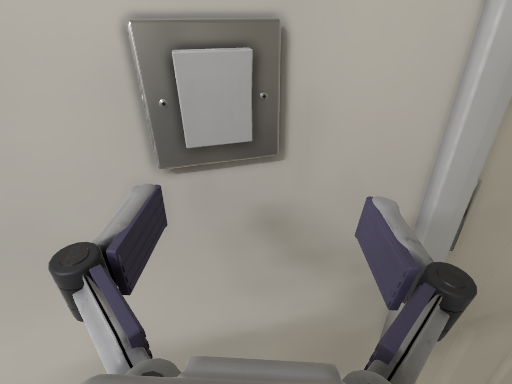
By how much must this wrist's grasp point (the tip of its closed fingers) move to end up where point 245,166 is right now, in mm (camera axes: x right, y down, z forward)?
(-11, -28, 71)

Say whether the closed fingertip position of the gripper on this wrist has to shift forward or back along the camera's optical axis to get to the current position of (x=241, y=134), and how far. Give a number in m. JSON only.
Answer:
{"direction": "forward", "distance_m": 0.044}

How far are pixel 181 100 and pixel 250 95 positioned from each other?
4.2 cm

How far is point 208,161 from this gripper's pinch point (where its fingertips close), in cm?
6.9

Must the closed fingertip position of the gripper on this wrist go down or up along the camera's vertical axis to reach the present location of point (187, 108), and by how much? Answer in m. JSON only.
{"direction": "up", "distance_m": 0.059}

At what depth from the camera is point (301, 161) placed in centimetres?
21.8

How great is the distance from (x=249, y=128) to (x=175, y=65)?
0.188ft

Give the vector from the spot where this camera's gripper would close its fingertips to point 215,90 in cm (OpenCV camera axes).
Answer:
(-2.7, -6.9, 2.5)

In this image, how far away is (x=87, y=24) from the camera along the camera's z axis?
0.474 ft

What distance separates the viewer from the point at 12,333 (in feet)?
0.723

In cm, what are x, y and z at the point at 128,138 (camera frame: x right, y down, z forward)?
(-8.2, -3.4, 17.6)

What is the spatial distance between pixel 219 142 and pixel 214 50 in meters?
0.054

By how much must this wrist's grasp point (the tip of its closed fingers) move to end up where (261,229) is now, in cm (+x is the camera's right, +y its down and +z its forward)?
(0.2, 2.4, 10.3)

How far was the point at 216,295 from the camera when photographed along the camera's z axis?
26.1 cm

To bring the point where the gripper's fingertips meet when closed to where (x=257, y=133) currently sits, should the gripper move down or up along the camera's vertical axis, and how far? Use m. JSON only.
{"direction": "up", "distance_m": 0.049}

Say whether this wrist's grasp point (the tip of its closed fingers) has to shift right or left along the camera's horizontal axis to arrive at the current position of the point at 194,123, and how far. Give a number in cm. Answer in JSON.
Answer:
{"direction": "left", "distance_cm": 4.1}

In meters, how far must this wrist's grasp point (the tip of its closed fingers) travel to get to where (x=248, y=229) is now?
0.102

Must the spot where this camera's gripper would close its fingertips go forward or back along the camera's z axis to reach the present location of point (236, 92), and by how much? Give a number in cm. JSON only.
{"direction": "forward", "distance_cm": 2.9}

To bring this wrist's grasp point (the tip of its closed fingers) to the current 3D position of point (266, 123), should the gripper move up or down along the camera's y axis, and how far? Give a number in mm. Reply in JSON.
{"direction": "up", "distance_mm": 55}

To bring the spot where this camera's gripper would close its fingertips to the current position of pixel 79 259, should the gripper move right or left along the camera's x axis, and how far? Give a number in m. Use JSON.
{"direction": "left", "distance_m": 0.059}
